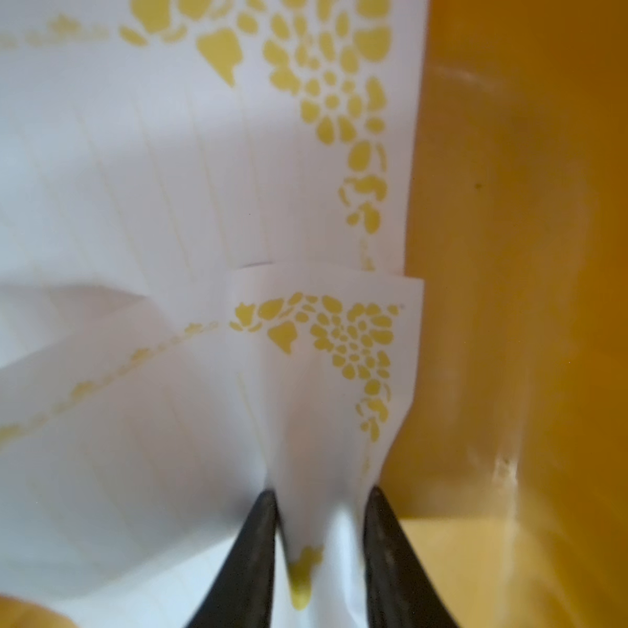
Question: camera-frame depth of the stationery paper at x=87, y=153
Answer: The range from the camera to the stationery paper at x=87, y=153 is 58 mm.

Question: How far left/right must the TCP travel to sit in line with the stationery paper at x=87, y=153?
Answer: The arm's lateral step to align the jaws with the stationery paper at x=87, y=153 is 40 mm to the left.

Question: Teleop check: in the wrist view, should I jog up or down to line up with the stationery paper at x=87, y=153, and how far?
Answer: According to the wrist camera, the stationery paper at x=87, y=153 sits relative to the claw's center line at 83 mm up.

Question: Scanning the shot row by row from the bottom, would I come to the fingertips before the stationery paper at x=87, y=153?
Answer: Yes.

